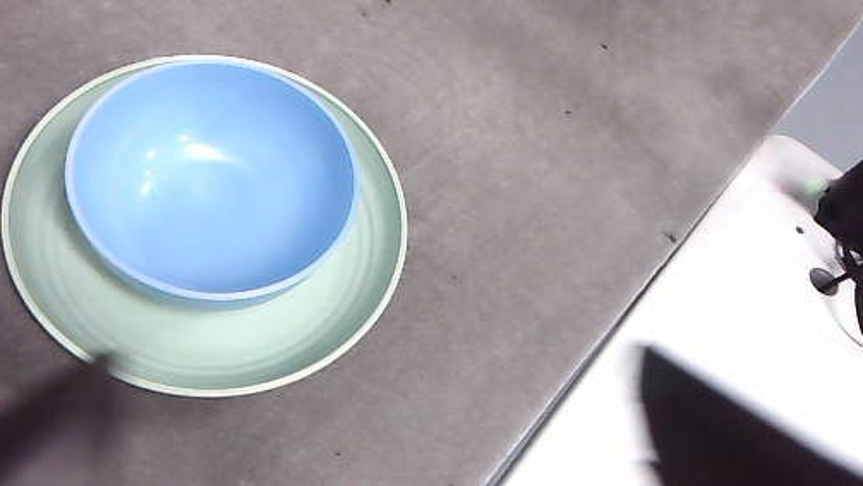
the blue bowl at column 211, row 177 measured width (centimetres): 14.1
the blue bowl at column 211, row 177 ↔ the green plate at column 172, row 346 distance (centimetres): 9.8
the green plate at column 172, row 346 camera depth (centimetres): 36.8
